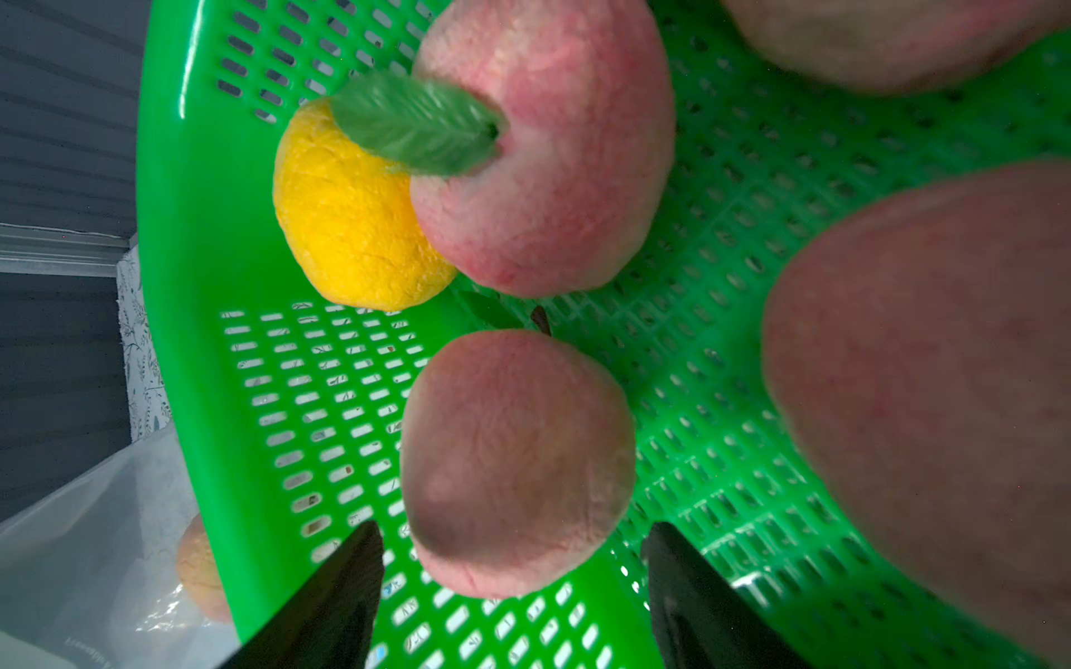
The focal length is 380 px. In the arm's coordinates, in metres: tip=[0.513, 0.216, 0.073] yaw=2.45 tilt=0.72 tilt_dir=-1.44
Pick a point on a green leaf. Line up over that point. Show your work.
Green leaf: pixel (421, 124)
Where the gripper would land: (521, 542)
Offset right in the image ≈ -0.012 m
Offset up in the image ≈ 0.093 m
Image right, in the arm's axes = (cos(yaw), sin(yaw)) = (cos(2.45), sin(2.45)) = (-0.770, 0.638)
Image up, in the arm's axes = (-sin(yaw), cos(yaw)) = (-0.638, -0.770)
Move = offset right · image right + offset up · image up = -0.012 · (-0.770, 0.638) + 0.093 · (-0.638, -0.770) = (-0.050, -0.079) m
New position = tip + move = (0.513, 0.216) + (-0.050, -0.079) = (0.463, 0.137) m
Distance to move = √((-0.050)² + (-0.079)²) = 0.093 m
Lined up to begin with (within 0.02 m)? 0.093 ≥ 0.02, so no
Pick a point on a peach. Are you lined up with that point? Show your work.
Peach: pixel (519, 433)
Where the gripper would land: (521, 542)
Offset right in the image ≈ 0.006 m
Offset up in the image ≈ 0.029 m
Image right, in the arm's axes = (cos(yaw), sin(yaw)) = (cos(2.45), sin(2.45)) = (-0.770, 0.638)
Image up, in the arm's axes = (-sin(yaw), cos(yaw)) = (-0.638, -0.770)
Move = offset right · image right + offset up · image up = 0.006 · (-0.770, 0.638) + 0.029 · (-0.638, -0.770) = (-0.023, -0.019) m
New position = tip + move = (0.513, 0.216) + (-0.023, -0.019) = (0.490, 0.197) m
Distance to move = √((-0.023)² + (-0.019)²) = 0.030 m
Lined up (within 0.02 m)? 0.030 ≥ 0.02, so no
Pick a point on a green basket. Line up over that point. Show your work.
Green basket: pixel (288, 372)
Where the gripper would land: (521, 542)
Offset right in the image ≈ -0.088 m
Offset up in the image ≈ 0.036 m
Image right, in the arm's axes = (cos(yaw), sin(yaw)) = (cos(2.45), sin(2.45)) = (-0.770, 0.638)
Image up, in the arm's axes = (-sin(yaw), cos(yaw)) = (-0.638, -0.770)
Move = offset right · image right + offset up · image up = -0.088 · (-0.770, 0.638) + 0.036 · (-0.638, -0.770) = (0.045, -0.084) m
New position = tip + move = (0.513, 0.216) + (0.045, -0.084) = (0.558, 0.132) m
Distance to move = √(0.045² + (-0.084)²) = 0.095 m
Lined up to begin with (within 0.02 m)? 0.095 ≥ 0.02, so no
